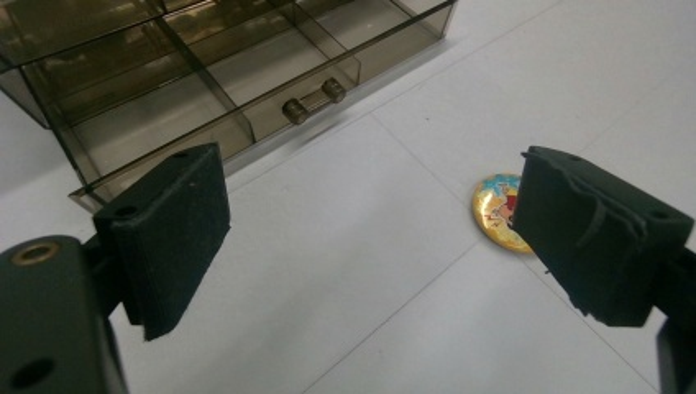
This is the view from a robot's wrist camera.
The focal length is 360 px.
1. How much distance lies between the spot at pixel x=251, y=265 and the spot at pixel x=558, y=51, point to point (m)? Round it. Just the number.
0.24
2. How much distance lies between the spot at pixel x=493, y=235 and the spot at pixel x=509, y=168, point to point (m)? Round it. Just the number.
0.05
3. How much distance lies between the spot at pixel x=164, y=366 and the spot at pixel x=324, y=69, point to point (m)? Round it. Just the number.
0.15
